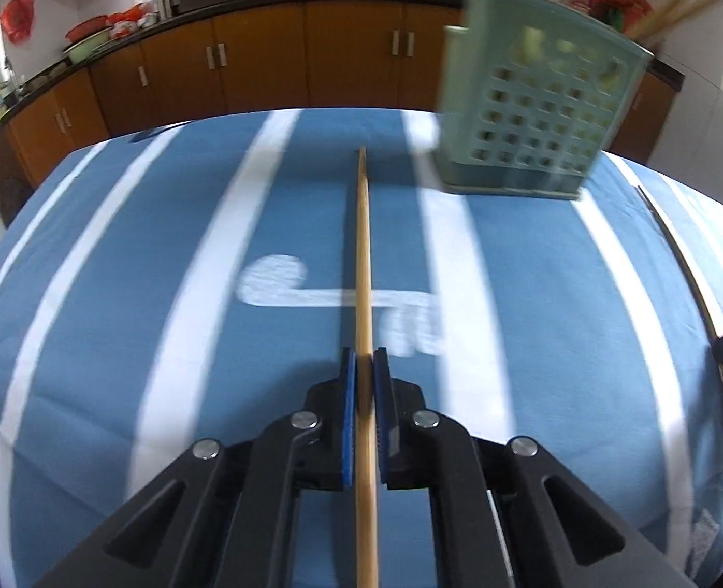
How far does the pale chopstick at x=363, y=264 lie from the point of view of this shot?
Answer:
0.154 m
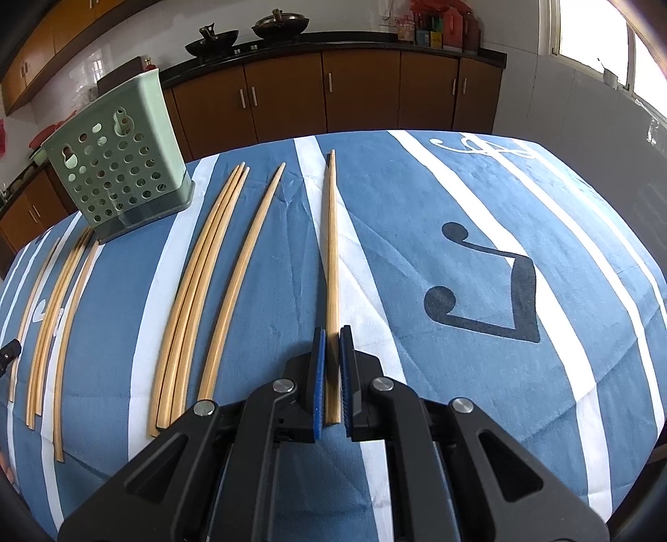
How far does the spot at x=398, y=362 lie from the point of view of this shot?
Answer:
0.121 m
